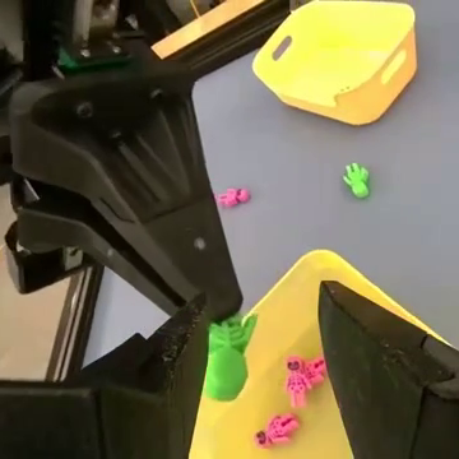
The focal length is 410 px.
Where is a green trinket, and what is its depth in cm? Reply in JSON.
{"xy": [226, 357], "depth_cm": 10.8}
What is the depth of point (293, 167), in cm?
42.3
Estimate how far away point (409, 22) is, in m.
0.35
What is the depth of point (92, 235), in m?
0.14
